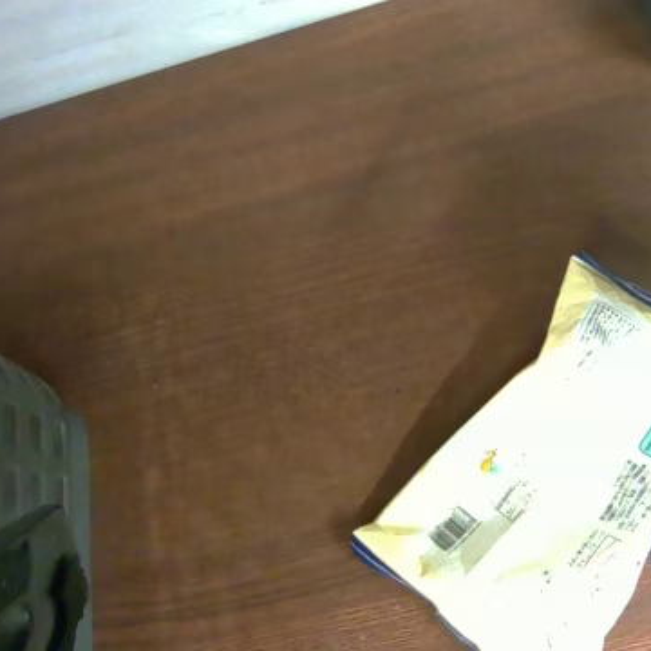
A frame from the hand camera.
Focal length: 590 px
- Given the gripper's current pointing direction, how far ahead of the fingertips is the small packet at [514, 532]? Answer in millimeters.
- 163 mm
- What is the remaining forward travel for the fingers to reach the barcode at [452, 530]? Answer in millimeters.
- 170 mm
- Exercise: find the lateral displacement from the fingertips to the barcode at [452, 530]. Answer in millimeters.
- Right by 47 mm
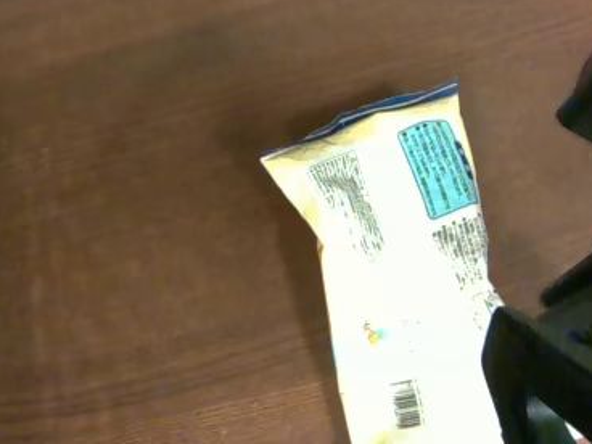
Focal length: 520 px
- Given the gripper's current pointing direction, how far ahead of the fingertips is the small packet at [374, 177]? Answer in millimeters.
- 215 mm
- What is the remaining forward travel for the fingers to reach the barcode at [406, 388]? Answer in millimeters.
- 144 mm
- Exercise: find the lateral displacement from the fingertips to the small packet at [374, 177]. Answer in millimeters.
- Right by 89 mm
